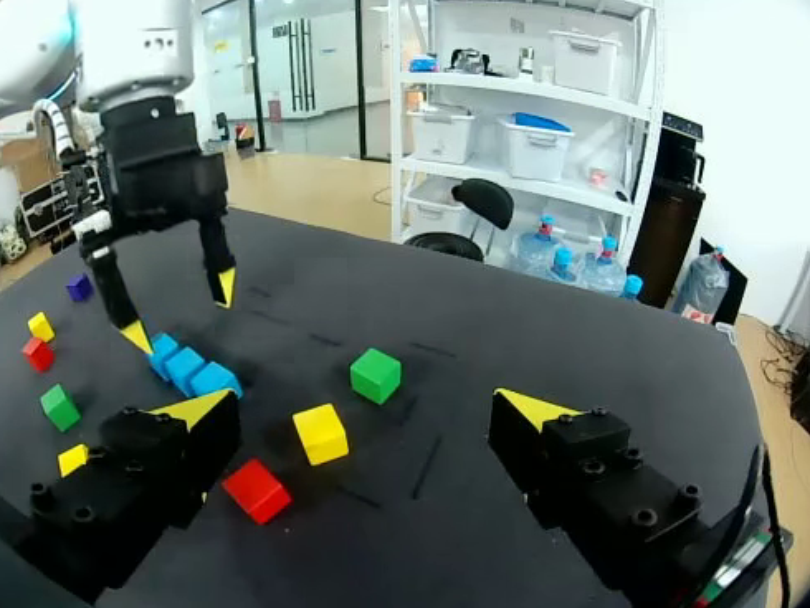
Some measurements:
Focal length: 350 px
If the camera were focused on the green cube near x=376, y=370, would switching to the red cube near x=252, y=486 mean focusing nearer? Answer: yes
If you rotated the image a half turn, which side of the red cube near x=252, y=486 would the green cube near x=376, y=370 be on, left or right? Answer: left
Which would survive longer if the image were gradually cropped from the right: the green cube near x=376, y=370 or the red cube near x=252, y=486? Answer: the red cube
